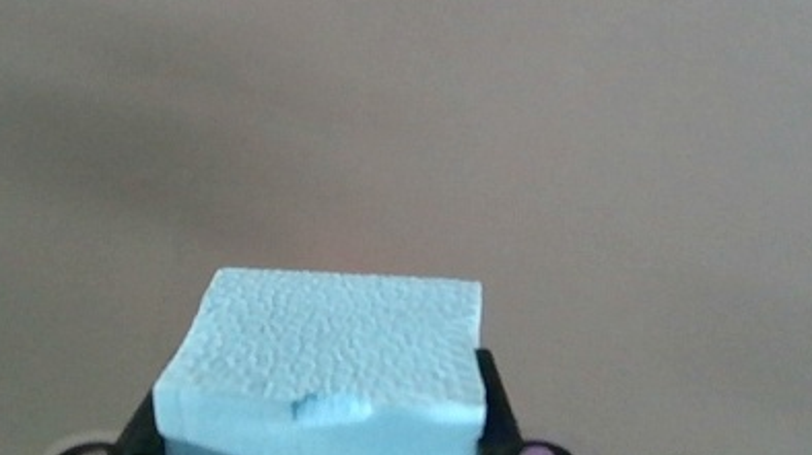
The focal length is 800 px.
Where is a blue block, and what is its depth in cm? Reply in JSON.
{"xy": [318, 396], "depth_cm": 12.7}
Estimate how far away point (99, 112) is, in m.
0.527
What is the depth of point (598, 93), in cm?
50.1
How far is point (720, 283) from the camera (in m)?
0.532
